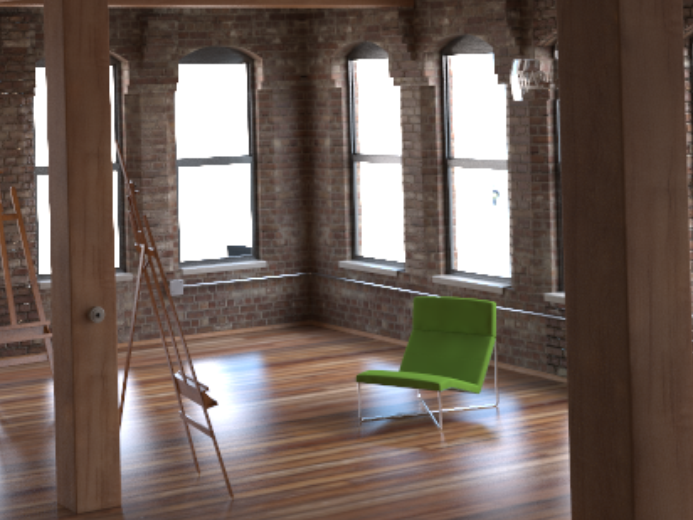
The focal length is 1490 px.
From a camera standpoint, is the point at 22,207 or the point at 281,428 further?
the point at 22,207

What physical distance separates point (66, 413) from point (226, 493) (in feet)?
3.64

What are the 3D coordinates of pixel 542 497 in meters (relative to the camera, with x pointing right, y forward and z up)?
(1.13, 9.06, -1.36)

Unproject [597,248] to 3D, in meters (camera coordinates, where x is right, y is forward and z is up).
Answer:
(0.82, 5.00, 0.05)

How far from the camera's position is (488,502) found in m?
8.95

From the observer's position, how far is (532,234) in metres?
12.5

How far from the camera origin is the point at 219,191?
1482cm

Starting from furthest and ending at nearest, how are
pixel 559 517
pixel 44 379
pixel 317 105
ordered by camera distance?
pixel 317 105 > pixel 44 379 > pixel 559 517

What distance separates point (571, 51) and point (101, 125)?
13.8 ft

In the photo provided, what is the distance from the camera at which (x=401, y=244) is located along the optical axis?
562 inches

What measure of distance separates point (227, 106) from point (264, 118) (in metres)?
0.39

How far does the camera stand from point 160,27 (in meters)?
13.9

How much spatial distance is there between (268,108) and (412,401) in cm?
431

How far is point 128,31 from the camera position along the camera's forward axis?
1388 cm

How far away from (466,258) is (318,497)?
15.8 feet

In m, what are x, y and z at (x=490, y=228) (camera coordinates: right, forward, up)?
(1.24, 13.19, 0.29)

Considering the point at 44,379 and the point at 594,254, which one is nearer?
the point at 594,254

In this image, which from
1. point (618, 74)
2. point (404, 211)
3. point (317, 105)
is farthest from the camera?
point (317, 105)

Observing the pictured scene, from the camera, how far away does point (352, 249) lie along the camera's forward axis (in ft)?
49.0

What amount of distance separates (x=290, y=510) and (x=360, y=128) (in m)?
6.51

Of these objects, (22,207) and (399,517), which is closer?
(399,517)

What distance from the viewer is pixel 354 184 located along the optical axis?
48.6 ft

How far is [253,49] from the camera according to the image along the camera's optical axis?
1467 centimetres
